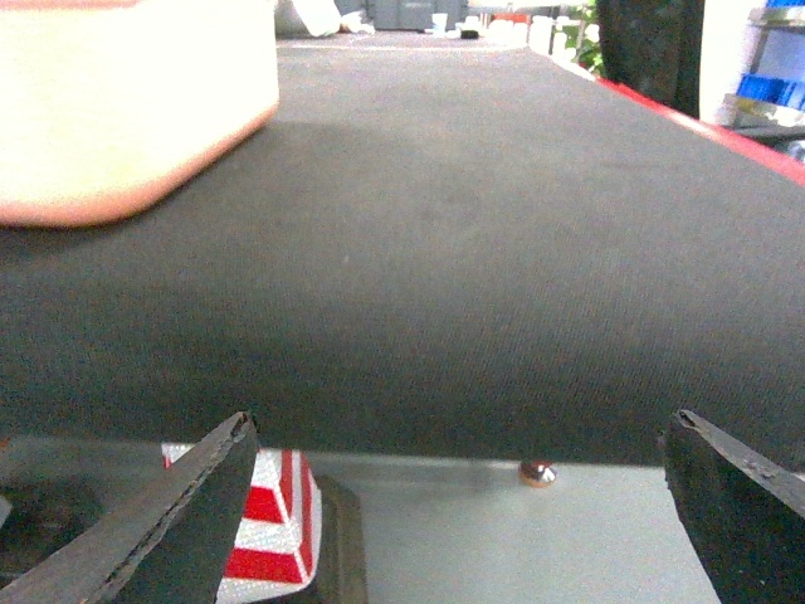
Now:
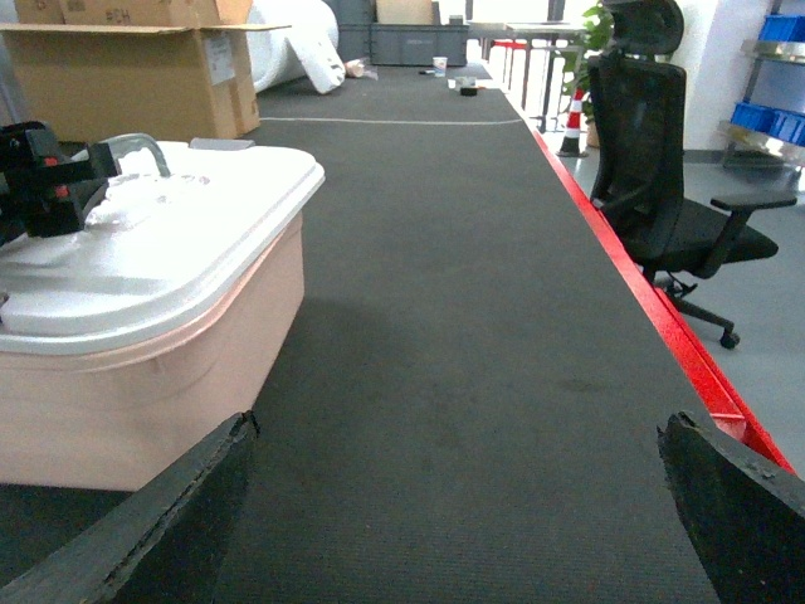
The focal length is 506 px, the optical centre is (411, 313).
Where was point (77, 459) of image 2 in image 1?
out of view
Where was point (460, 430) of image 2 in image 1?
[474, 190]
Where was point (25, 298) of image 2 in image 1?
out of view
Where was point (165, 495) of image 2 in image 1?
on the gripper
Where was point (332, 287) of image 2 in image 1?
[315, 118]
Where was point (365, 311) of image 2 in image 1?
[353, 129]
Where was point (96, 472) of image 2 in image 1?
out of view
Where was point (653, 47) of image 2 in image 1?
out of view
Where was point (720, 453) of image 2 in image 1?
on the gripper
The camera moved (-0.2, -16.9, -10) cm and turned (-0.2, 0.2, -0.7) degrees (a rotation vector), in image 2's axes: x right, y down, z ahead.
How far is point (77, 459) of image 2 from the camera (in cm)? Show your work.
Same point in image 1: out of view, so can't triangulate
Depth by eye ≈ 31.2 cm
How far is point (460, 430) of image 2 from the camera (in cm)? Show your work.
Same point in image 1: (474, 190)
Lens distortion: small
With the camera's turn undone = (474, 190) rotated by (0.2, -0.2, 0.7) degrees = (474, 189)
Shift in y = 189 − 430 = -241 px
Pixels from centre = 189 − 313 = -124 px
Depth = (focal length × move down − pixels from centre × move ahead) / shift = (506 × (-16.9) − (-124) × (-10)) / (-241) = (-8551.4 − 1240) / (-241) = -9791.4 / (-241) = 40.6 cm
